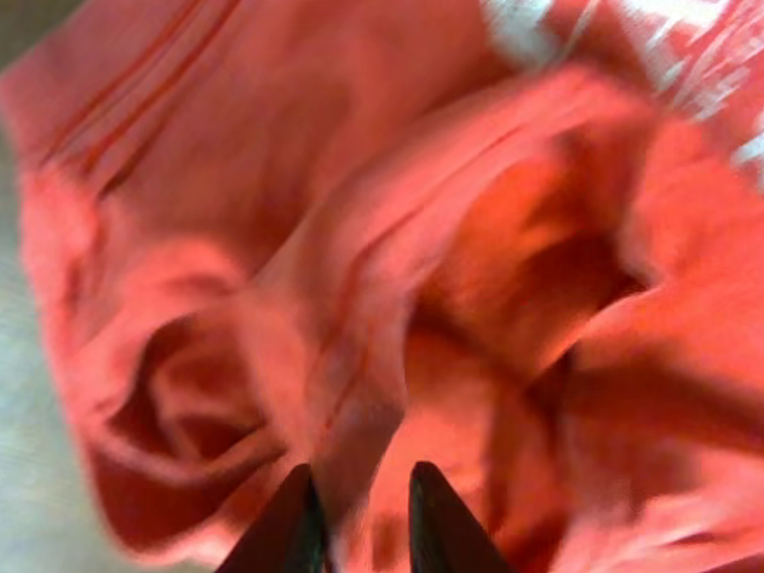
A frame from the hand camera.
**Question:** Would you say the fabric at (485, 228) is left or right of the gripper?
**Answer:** The fabric at (485, 228)? right.

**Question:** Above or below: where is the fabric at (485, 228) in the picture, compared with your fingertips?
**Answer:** In the picture, the fabric at (485, 228) is above the fingertips.

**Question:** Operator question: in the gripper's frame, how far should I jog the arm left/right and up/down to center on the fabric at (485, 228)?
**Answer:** The gripper should go 2.8 centimetres right and 2.7 centimetres up.

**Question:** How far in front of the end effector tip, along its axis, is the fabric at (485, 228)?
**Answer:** I'd say 5.6 centimetres.

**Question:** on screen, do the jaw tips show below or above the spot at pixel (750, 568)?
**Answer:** The jaw tips appear above the spot at pixel (750, 568) in the photo.

